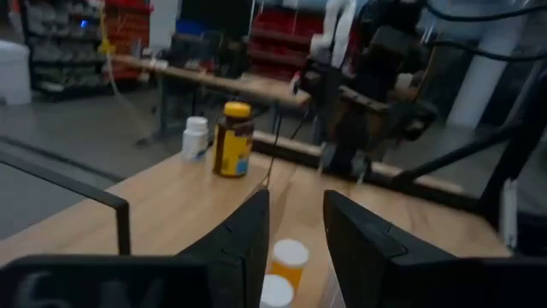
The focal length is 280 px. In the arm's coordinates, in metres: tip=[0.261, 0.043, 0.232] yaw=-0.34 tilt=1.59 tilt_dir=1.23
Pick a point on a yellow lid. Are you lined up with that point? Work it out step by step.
Yellow lid: pixel (237, 109)
Where the gripper would land if lowered straight down: below the image
Error right in the image ≈ -0.074 m
Error up in the image ≈ 0.412 m
Image right, in the arm's axes = (cos(yaw), sin(yaw)) = (cos(-0.34), sin(-0.34)) = (0.943, -0.333)
Image up, in the arm's axes = (-sin(yaw), cos(yaw)) = (0.333, 0.943)
Move = error right × image right + error up × image up = -0.074 × (0.943, -0.333) + 0.412 × (0.333, 0.943) = (0.067, 0.413) m
Goal = tip + move = (0.261, 0.043) + (0.067, 0.413) = (0.328, 0.456) m
Distance to move = √(0.067² + 0.413²) = 0.418 m
Lined up (within 0.02 m)? 0.418 ≥ 0.02, so no
